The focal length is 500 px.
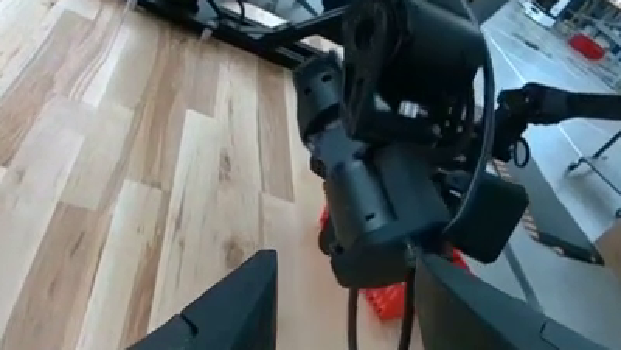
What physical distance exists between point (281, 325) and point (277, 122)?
1.019 feet

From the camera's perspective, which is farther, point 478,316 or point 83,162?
point 83,162

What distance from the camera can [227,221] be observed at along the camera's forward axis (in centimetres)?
48.0

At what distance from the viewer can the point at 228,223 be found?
0.479 m

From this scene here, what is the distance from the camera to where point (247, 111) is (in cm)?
64.2

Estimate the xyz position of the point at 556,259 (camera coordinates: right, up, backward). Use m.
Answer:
(1.407, -0.480, -2.858)

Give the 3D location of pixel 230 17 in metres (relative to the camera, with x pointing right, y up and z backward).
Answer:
(-0.121, 0.236, -0.765)

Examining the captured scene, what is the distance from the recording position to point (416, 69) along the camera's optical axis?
27.9 centimetres

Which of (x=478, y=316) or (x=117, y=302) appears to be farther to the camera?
(x=117, y=302)

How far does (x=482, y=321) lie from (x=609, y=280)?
3.475 m

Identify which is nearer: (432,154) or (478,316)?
(478,316)

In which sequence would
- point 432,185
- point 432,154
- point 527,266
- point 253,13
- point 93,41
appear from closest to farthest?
point 432,185 → point 432,154 → point 93,41 → point 253,13 → point 527,266

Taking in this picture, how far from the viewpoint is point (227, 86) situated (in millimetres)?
664

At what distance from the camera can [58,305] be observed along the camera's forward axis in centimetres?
34.0

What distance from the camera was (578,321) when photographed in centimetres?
246.2

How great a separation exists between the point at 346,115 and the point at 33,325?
0.244m

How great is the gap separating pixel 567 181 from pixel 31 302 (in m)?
3.849

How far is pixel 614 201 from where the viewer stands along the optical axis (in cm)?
374.2

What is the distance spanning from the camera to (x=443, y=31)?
0.915ft

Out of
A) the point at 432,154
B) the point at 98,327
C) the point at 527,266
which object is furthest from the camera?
the point at 527,266

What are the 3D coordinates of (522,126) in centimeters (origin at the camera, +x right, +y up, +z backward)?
(37.9, 8.6, -90.3)

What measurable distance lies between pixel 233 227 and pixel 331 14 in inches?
16.35

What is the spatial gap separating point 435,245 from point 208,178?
0.969 feet
